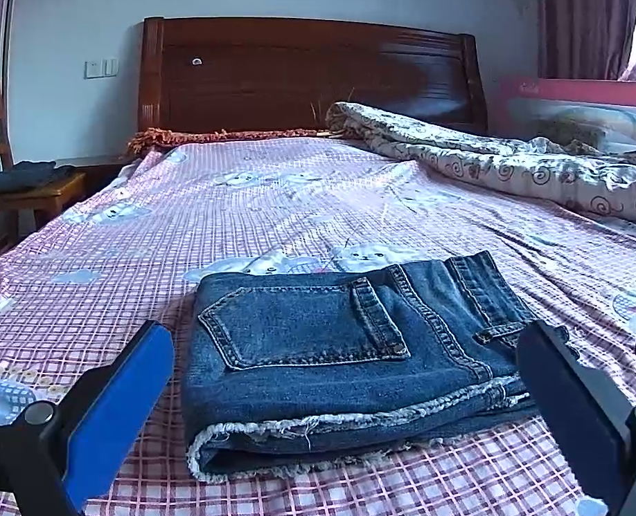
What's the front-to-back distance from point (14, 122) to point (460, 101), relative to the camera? 47.7 cm
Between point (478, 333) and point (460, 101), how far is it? 214.8 cm
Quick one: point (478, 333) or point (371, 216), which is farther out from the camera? Point (371, 216)
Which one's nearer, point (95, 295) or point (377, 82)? Point (95, 295)
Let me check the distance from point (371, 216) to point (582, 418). 66.6 cm
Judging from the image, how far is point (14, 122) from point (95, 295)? 191.2 cm
